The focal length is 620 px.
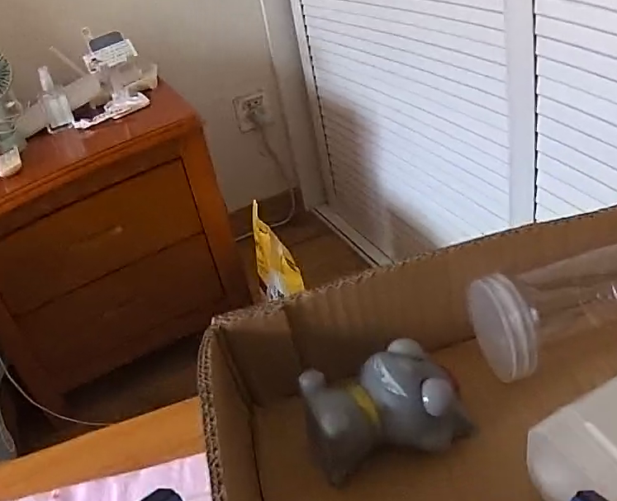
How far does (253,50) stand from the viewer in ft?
4.508

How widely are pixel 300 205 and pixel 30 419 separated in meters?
0.861

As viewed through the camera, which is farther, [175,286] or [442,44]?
[175,286]

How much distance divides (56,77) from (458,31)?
82.3 centimetres

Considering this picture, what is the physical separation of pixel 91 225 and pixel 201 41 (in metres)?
0.552

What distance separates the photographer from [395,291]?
0.987 feet

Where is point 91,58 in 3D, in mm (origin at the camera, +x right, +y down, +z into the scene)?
(-386, -349, 1012)

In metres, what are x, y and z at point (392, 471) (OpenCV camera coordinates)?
(0.037, 0.099, 0.264)

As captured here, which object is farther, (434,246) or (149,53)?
(149,53)

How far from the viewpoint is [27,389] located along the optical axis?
1.031 meters

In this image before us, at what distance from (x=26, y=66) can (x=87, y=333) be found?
0.576 metres

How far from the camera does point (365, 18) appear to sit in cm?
104.8

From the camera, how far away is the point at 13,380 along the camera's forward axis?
1.014m

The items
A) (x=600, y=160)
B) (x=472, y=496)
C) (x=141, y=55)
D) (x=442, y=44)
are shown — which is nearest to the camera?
(x=472, y=496)

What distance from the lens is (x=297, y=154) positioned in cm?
152.1

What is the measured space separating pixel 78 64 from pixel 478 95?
829 millimetres

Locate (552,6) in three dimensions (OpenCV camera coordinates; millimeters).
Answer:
(252, -274, 593)

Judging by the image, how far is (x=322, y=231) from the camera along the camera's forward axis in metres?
1.535

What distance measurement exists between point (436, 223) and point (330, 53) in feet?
1.410

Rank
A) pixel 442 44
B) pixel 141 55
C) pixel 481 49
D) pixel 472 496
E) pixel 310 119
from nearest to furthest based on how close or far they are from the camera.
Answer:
pixel 472 496 → pixel 481 49 → pixel 442 44 → pixel 141 55 → pixel 310 119

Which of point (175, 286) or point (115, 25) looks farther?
point (115, 25)

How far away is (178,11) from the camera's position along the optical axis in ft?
4.130

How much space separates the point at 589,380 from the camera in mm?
283
